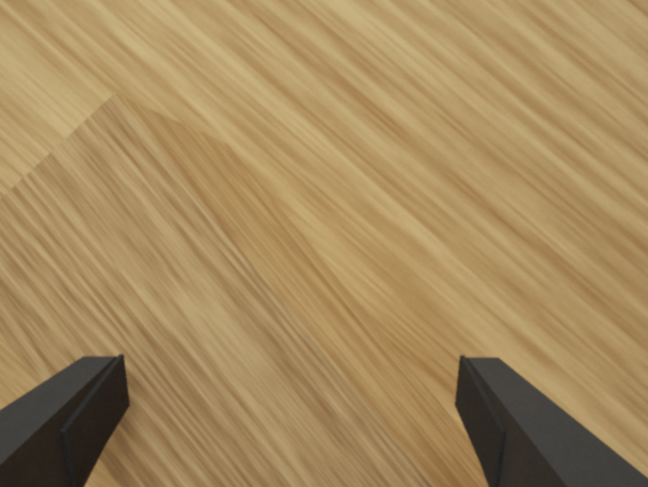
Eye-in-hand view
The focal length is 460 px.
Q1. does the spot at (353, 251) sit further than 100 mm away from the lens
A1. yes

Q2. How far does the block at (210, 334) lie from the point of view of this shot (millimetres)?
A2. It's roughly 103 mm from the lens.

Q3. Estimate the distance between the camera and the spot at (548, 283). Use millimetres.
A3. 171 mm, roughly.

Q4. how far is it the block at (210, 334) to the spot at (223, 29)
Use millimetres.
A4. Around 127 mm.

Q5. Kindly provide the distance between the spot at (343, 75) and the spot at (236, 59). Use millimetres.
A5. Approximately 42 mm.

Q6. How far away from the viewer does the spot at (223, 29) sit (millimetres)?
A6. Roughly 177 mm.

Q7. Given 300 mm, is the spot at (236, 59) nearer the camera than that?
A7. yes

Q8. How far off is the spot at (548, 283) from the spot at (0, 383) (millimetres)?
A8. It's about 225 mm.

